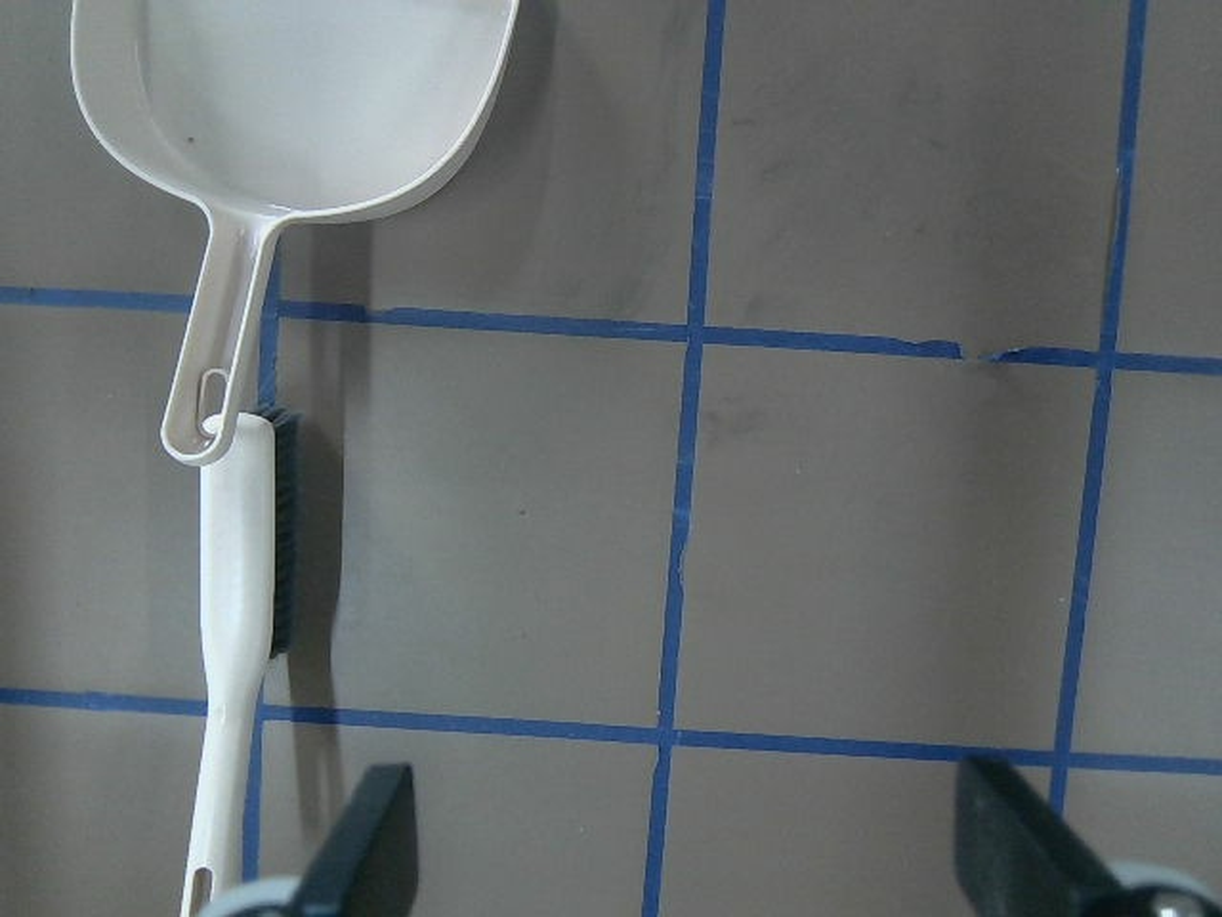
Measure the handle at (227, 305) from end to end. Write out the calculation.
Real span ≈ 12.6 cm
Endpoints: (193, 465), (247, 217)
Span in the image = √((247 - 193)² + (465 - 217)²) = 254 px
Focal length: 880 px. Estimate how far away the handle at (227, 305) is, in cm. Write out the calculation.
Distance from the camera = focal length · real span / span in the image = 880 · 12.6 / 254 = 43.7 cm
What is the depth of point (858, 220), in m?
0.50
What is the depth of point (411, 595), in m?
0.52
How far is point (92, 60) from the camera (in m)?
0.47
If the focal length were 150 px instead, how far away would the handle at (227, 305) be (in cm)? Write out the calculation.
Distance from the camera = focal length · real span / span in the image = 150 · 12.6 / 254 = 7.4 cm
